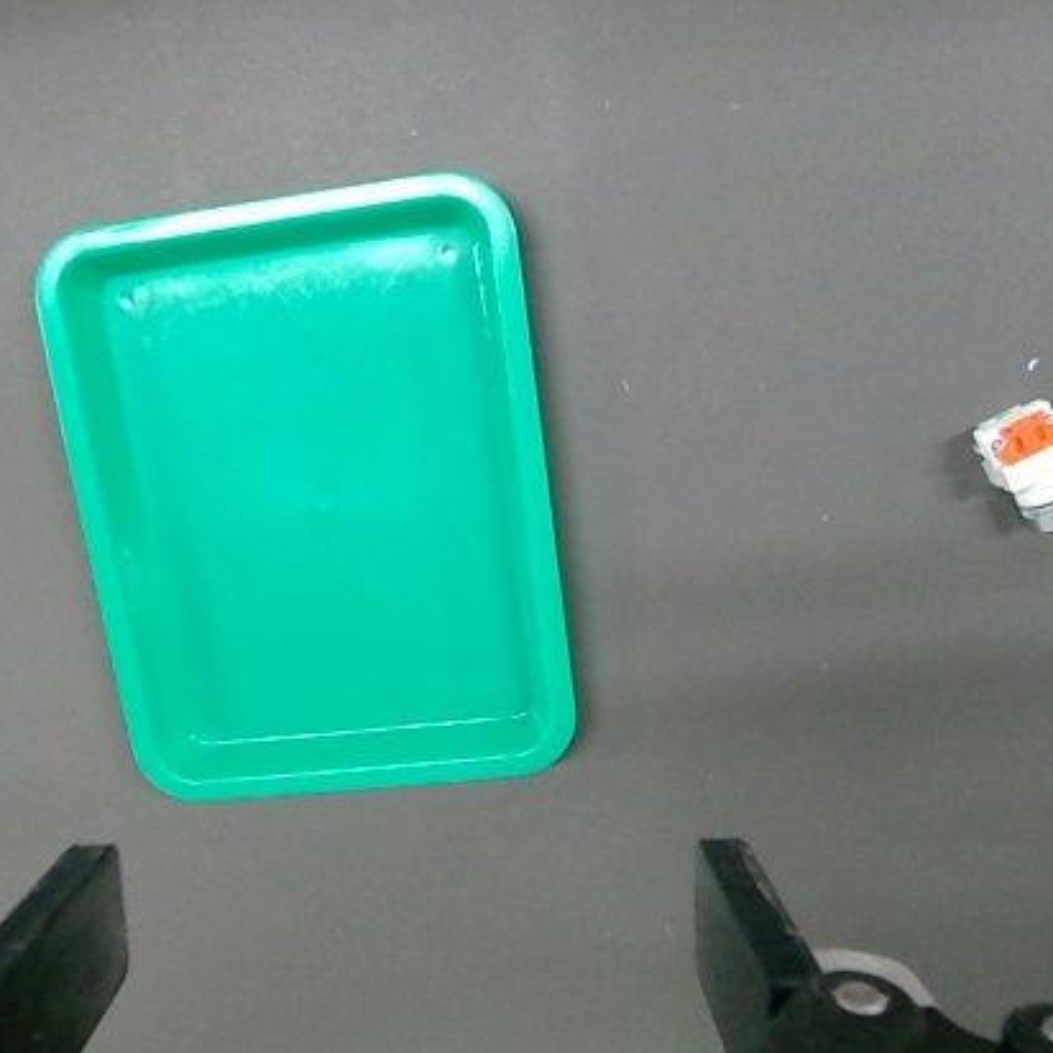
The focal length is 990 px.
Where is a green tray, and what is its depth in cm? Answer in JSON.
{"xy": [295, 382], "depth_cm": 56.0}
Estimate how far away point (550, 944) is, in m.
0.617
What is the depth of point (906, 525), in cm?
54.3
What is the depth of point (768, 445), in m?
0.542
